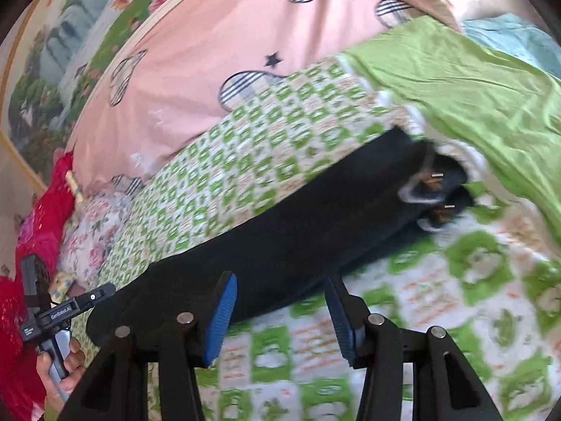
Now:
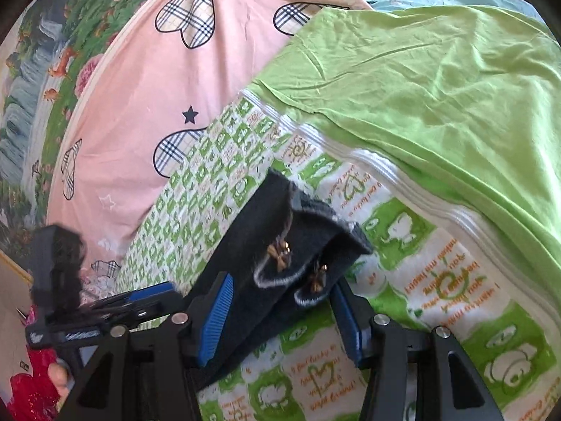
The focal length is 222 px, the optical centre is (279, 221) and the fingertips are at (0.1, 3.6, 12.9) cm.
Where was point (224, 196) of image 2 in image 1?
[308, 139]
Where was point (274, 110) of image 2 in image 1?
[368, 84]
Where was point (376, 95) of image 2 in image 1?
[471, 108]
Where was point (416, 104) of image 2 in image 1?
[499, 127]
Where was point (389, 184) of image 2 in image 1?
[480, 171]
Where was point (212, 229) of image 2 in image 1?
[287, 164]
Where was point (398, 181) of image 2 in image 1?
[486, 172]
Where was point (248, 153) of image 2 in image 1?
[337, 110]
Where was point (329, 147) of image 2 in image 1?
[428, 130]
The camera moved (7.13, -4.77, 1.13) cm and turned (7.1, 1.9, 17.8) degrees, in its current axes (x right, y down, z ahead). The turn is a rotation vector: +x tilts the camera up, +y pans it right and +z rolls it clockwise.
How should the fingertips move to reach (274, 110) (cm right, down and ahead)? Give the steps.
In image 1: (368, 84)
Lens distortion: too large to triangulate
Depth ≈ 29.8 cm
Right of the camera ≈ -0.7 cm
Down from the camera ≈ -16.5 cm
From the fingertips = (right, down, depth) − fingertips = (-0.7, -16.5, 29.8) − (0.1, 3.6, 12.9) = (-0.8, -20.1, 16.9) cm
Between the fingers? no
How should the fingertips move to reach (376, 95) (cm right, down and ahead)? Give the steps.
In image 1: (471, 108)
Lens distortion: too large to triangulate
Depth ≈ 15.7 cm
Right of the camera ≈ 8.5 cm
Down from the camera ≈ -11.0 cm
From the fingertips = (right, down, depth) − fingertips = (8.5, -11.0, 15.7) − (0.1, 3.6, 12.9) = (8.4, -14.6, 2.8) cm
Between the fingers? no
